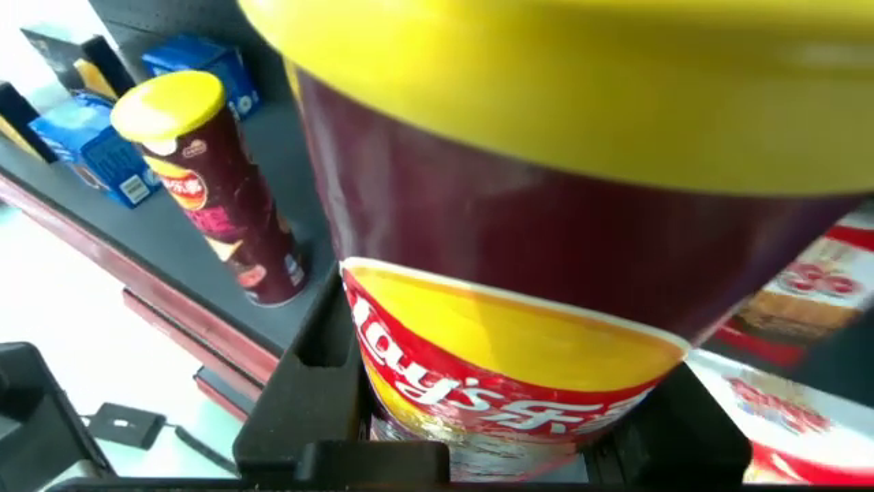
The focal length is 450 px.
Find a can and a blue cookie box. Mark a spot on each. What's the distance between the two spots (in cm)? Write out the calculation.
Can: at (171, 115), depth ~ 26.4 cm
Blue cookie box: at (189, 52), depth ~ 58.4 cm
Difference across the image ~ 24.5 cm
Depth difference = 58.4 - 26.4 = 32.0 cm
Distance = sqrt(difference across the image**2 + depth difference**2) = sqrt(24.5**2 + 32.0**2) = 40.3 cm
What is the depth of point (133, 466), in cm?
122.7
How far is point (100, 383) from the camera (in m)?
1.312
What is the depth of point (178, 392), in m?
1.326
